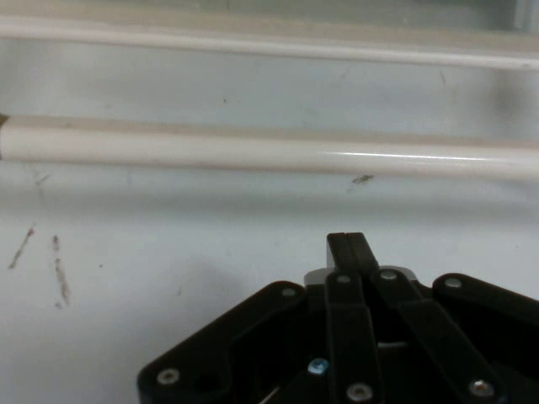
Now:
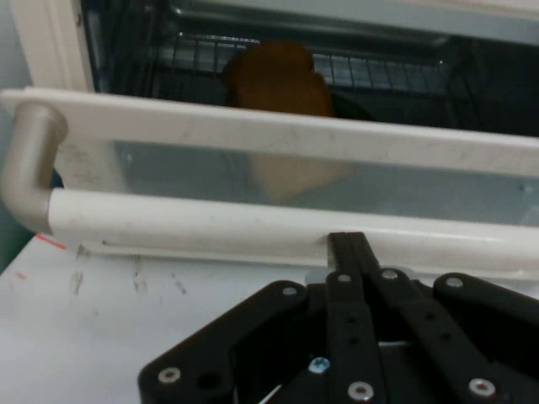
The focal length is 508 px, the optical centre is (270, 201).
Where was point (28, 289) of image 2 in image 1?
out of view
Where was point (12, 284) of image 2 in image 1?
out of view
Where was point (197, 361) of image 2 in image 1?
on the gripper
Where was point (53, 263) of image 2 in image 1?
out of view
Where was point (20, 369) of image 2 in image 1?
out of view
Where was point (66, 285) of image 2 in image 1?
out of view
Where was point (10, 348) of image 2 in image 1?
out of view
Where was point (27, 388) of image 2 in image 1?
out of view
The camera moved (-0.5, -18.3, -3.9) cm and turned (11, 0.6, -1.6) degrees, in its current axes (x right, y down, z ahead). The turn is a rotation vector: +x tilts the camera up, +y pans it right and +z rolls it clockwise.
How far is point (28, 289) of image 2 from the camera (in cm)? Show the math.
Same point in image 1: out of view, so can't triangulate
Depth ~ 46.7 cm
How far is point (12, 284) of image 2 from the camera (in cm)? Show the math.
Same point in image 1: out of view, so can't triangulate
Depth ~ 46.8 cm
